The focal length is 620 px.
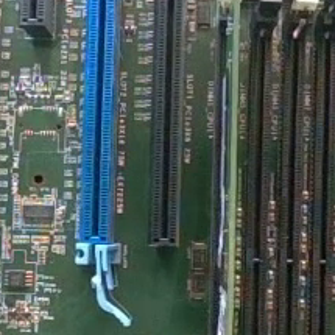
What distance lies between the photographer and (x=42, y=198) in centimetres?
19.6

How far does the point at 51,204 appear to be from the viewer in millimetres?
195

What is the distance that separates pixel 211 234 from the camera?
19.1cm

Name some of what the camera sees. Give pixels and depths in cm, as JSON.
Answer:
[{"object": "ram", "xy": [223, 240], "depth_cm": 18.7}]

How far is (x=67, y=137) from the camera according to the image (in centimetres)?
19.8

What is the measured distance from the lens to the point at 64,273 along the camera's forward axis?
7.57 inches

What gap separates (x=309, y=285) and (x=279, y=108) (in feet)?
0.185

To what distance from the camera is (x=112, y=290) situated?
0.625 ft

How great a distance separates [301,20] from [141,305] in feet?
0.329

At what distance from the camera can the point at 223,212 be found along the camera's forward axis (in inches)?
7.39

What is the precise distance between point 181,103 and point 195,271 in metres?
0.053

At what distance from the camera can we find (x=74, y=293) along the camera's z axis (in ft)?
0.628

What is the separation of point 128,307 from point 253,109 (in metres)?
0.073

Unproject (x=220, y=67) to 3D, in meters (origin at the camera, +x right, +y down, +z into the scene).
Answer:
(0.017, -0.031, 0.197)

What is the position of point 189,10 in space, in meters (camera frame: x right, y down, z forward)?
(0.007, -0.050, 0.201)
